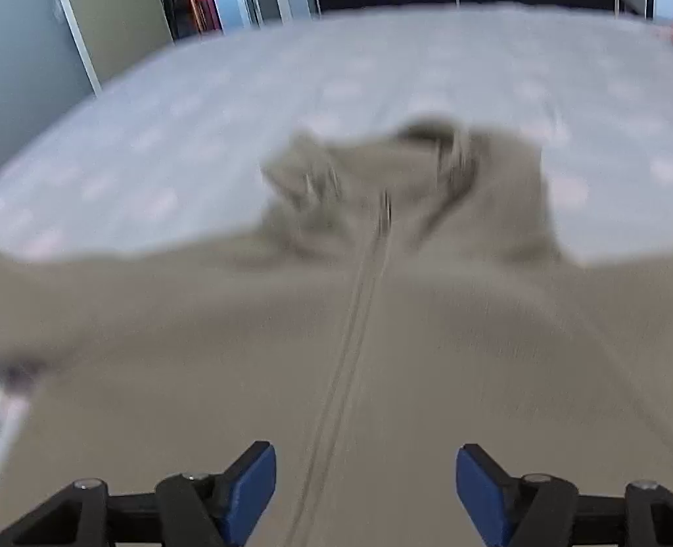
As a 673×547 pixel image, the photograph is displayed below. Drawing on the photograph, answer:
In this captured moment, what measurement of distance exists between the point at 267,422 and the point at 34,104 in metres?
2.163

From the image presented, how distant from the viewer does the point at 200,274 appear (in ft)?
1.439

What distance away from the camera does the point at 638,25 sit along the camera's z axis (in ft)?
3.475

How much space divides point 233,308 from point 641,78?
0.836 meters

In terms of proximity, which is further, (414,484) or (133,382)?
(133,382)

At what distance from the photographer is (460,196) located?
444mm

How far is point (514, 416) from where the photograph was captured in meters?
0.279

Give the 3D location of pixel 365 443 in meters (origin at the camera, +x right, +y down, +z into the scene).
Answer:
(0.017, 0.105, 0.295)

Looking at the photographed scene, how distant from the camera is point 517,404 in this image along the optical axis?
0.931 ft

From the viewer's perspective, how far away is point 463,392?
0.300 meters

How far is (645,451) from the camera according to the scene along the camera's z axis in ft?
0.769

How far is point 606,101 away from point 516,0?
5.399ft

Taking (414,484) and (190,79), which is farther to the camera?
(190,79)

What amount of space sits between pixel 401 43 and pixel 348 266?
2.704ft

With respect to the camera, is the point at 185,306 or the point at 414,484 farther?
the point at 185,306

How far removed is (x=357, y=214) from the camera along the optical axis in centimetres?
44.6

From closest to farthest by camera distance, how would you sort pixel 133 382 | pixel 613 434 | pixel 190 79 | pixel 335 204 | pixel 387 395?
pixel 613 434 < pixel 387 395 < pixel 133 382 < pixel 335 204 < pixel 190 79

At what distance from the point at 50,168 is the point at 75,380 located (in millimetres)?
732

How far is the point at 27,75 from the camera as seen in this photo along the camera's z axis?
1.737 m

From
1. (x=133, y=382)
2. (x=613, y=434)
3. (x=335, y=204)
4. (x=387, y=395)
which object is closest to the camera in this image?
(x=613, y=434)

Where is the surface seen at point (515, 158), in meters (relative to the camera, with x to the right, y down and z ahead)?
(0.165, -0.111, 0.435)

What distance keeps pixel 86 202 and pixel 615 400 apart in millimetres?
752

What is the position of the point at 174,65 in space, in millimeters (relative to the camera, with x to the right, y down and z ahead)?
(-486, -631, 1338)
